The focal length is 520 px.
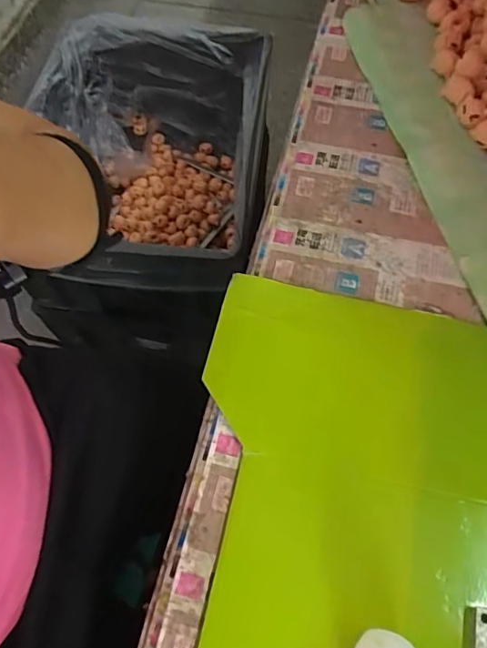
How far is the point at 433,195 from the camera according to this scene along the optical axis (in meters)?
0.491

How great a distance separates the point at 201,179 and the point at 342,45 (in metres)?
0.534

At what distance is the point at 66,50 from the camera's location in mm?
1013

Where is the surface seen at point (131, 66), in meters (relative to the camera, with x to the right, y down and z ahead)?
(-0.235, -0.540, 1.084)

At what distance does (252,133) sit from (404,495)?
72.5cm

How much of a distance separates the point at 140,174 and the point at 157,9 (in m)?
1.315

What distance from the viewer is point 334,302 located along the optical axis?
43.7 cm

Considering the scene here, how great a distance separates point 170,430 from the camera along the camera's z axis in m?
0.560

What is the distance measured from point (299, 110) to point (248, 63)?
1.942 feet

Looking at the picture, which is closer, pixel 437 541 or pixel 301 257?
pixel 437 541

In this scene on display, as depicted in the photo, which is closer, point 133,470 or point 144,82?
point 133,470

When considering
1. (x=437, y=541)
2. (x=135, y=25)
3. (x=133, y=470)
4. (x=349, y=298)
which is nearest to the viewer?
(x=437, y=541)

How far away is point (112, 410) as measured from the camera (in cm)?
55.3

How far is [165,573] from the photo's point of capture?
355 millimetres

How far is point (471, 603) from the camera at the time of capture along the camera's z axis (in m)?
0.336

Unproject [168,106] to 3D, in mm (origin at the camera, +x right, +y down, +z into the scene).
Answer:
(-171, -499, 1182)

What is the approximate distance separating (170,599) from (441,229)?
1.230 feet

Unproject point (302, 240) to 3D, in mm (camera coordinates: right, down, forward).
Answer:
(54, -75, 468)

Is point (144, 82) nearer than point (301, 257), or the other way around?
point (301, 257)

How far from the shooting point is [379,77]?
0.579 m

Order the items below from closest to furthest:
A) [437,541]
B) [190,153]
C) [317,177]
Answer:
1. [437,541]
2. [317,177]
3. [190,153]

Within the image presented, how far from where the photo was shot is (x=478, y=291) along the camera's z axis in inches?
16.98

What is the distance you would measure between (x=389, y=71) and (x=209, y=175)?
589 mm
